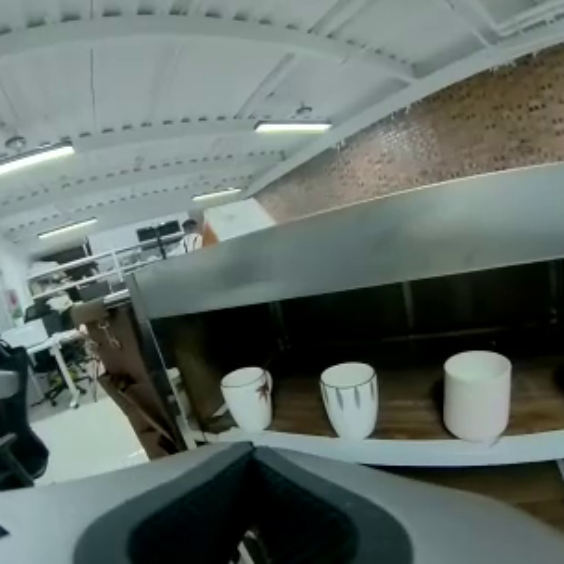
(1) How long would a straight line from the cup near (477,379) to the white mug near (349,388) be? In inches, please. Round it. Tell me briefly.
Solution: The distance from the cup near (477,379) to the white mug near (349,388) is 6 inches.
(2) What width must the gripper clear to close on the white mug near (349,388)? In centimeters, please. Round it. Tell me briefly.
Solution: A grasp on the white mug near (349,388) requires a jaw opening of about 7 centimeters.
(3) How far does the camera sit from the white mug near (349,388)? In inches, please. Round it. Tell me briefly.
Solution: The white mug near (349,388) appears at a camera distance of 13 inches.
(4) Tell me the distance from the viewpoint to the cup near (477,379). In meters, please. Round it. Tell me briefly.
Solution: From the viewpoint of this photo, the cup near (477,379) is 0.27 meters away.
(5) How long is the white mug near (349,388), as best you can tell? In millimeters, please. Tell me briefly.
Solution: The overall length of the white mug near (349,388) works out to 108 millimeters.
